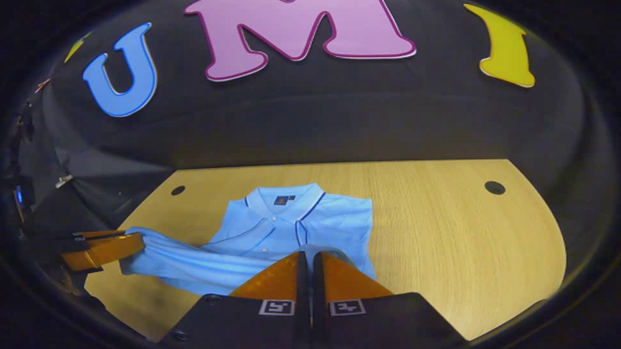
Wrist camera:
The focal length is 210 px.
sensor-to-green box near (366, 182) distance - no green box in this image
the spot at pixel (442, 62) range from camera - 0.262 metres
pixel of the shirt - (281, 227)
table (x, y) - (461, 232)
